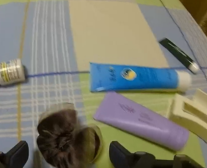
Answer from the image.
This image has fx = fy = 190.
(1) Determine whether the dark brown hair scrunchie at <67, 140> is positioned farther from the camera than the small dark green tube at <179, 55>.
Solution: No
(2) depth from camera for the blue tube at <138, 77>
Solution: 23.6 centimeters
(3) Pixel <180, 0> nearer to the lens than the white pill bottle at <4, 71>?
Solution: No
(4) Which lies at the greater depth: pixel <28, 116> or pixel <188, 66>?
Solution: Pixel <188, 66>
